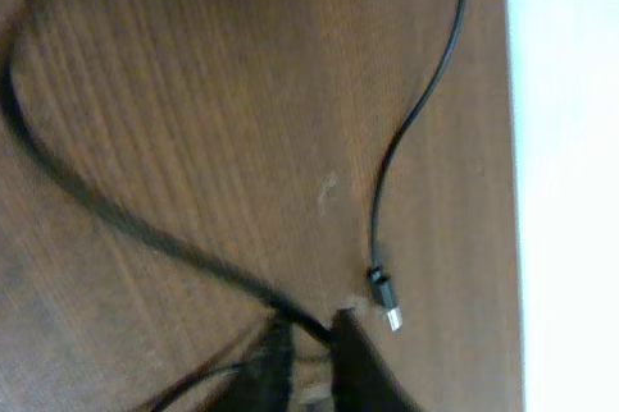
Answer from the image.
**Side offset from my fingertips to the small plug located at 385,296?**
3.5 cm right, more or less.

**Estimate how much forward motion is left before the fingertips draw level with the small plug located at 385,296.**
Still 10.5 cm.

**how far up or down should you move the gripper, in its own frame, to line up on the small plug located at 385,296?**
It's 8.3 cm down.

